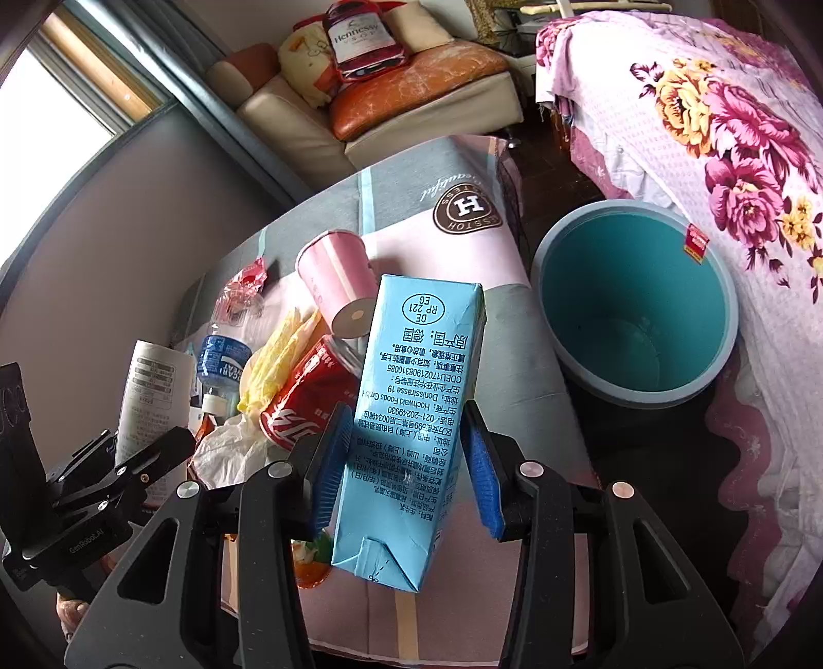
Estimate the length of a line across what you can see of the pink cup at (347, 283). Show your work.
Physical size ≈ 5.8 cm
Opposite edges: (315, 302), (372, 269)
Size in pixels = √((372 − 315)² + (302 − 269)²) = 66 px
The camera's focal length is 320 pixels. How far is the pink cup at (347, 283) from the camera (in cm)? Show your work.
Depth = focal length × physical size ÷ size in pixels = 320 × 5.8 ÷ 66 = 28.1 cm
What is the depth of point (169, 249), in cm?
62.0
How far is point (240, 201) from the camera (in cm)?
95.4
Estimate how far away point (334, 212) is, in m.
0.420
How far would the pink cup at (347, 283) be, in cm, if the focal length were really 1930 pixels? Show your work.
Depth = focal length × physical size ÷ size in pixels = 1930 × 5.8 ÷ 66 = 169.6 cm
